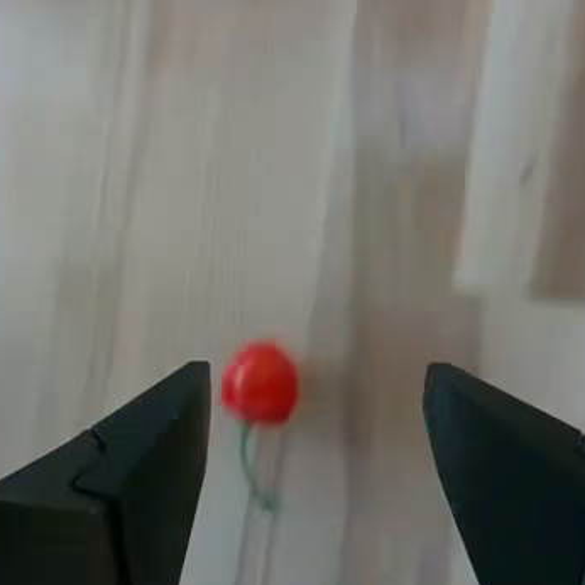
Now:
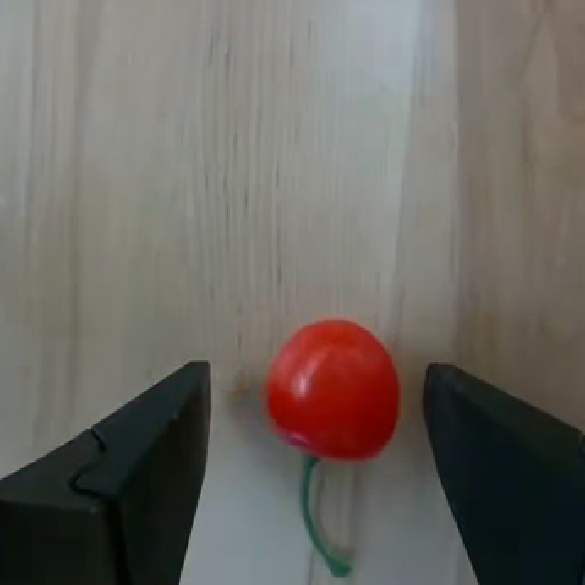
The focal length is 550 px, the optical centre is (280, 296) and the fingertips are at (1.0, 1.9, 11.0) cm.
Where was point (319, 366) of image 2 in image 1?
[250, 368]
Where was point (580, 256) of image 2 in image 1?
[430, 309]
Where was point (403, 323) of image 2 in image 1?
[314, 344]
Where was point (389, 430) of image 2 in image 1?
[296, 406]
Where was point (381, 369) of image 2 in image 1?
[291, 368]
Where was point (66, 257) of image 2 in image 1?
[112, 293]
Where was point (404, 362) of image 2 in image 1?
[314, 369]
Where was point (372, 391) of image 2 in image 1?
[284, 381]
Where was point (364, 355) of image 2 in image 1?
[281, 359]
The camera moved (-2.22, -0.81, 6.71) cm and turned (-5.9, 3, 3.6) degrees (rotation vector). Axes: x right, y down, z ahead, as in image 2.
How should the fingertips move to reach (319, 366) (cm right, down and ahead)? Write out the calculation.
Same point in image 1: (250, 368)
Lens distortion: small
Without the rotation = (250, 368) rotated by (5.9, -3, -3.6) degrees = (224, 314)
Parallax in x = 224 − 319 = -95 px
Pixels from centre = 224 − 280 = -56 px
Depth = (focal length × move right − pixels from centre × move ahead) / parallax = (550 × (-2.22) − (-56) × 6.71) / (-95) = (-1221 − (-375.76)) / (-95) = -845.24 / (-95) = 8.9 cm
Right of the camera = (x − centre x) × depth / focal length = (319 − 280) × 8.9 / 550 = 0.6 cm
Down from the camera = (y − centre y) × depth / focal length = (366 − 296) × 8.9 / 550 = 1.1 cm
From the fingertips = (right, down, depth) − fingertips = (0.6, 1.1, 8.9) − (1.0, 1.9, 11.0) = (-0.4, -0.8, -2.1) cm
Would closing now pinch that exact spot? maybe
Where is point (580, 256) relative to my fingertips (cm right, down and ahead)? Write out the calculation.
Same point in image 1: (430, 309)
Lens distortion: small
Without the rotation = (430, 309) rotated by (5.9, -3, -3.6) degrees = (399, 244)
Parallax in x = 399 − 580 = -181 px
Pixels from centre = 399 − 280 = 119 px
Depth = (focal length × move right − pixels from centre × move ahead) / parallax = (550 × (-2.22) − 119 × 6.71) / (-181) = (-1221 − 798.49) / (-181) = -2019.49 / (-181) = 11.2 cm
Right of the camera = (x − centre x) × depth / focal length = (580 − 280) × 11.2 / 550 = 6.1 cm
Down from the camera = (y − centre y) × depth / focal length = (256 − 296) × 11.2 / 550 = -0.8 cm
From the fingertips = (right, down, depth) − fingertips = (6.1, -0.8, 11.2) − (1.0, 1.9, 11.0) = (5.1, -2.7, 0.2) cm
Would closing now pinch that exact spot? no
